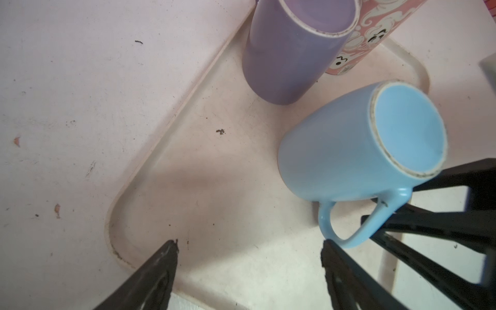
Where's the mug near (367, 147) relative to the claw, left or right?
A. right
B. left
Answer:
A.
Relative to my fingertips, how far to the side is the tray near (205, 194)?
A. left by 4.0 centimetres
B. right by 4.0 centimetres
Answer:
A.
Would a 10 centimetres advance of the TCP along its approach vector fall short of the tray near (205, 194)?
A. Yes
B. No
Answer:
B.
Q: Based on the wrist camera image, which vertical direction must the end effector shift to point directly at the mug near (367, 147)?
A. down
B. up
Answer:
B.
Estimate depth: the mug near (367, 147).
A. 4.7 centimetres
B. 14.2 centimetres
C. 6.8 centimetres
D. 9.8 centimetres
Answer:
D.
